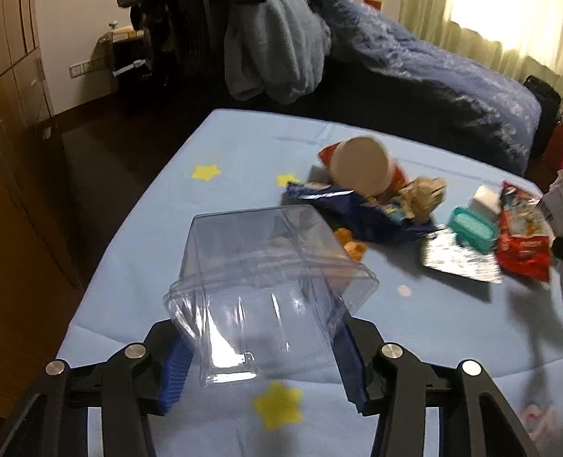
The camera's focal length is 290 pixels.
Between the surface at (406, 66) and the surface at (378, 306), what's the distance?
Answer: 72.4 centimetres.
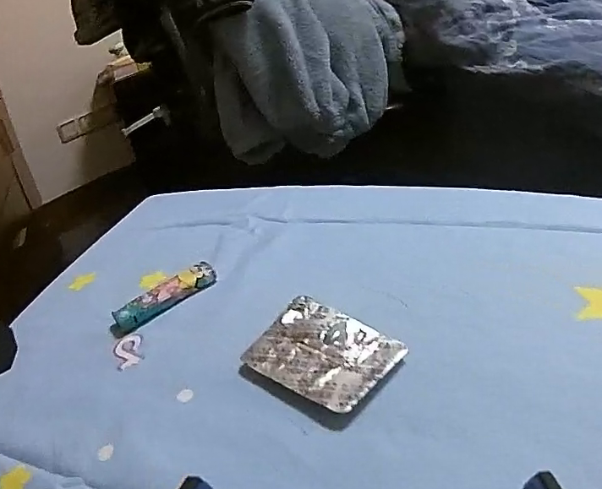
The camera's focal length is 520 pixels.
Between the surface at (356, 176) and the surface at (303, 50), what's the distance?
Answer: 28.1 centimetres.
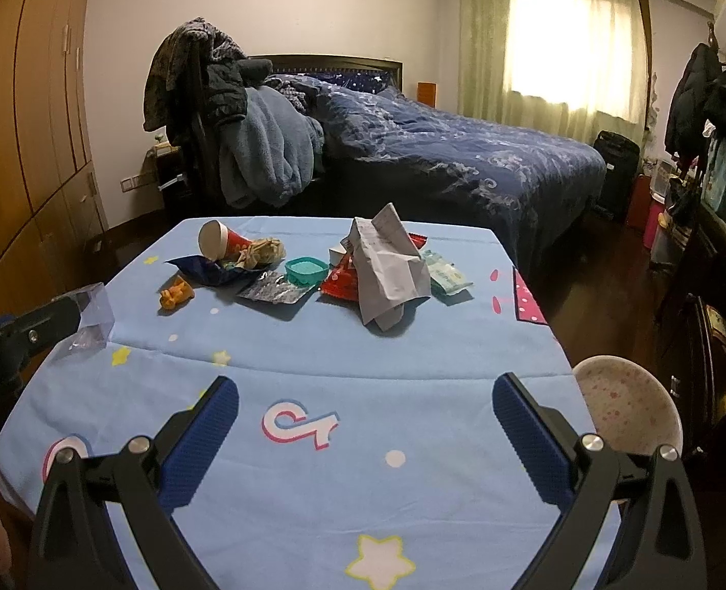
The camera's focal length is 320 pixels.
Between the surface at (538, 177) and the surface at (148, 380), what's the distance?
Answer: 87.8 centimetres.
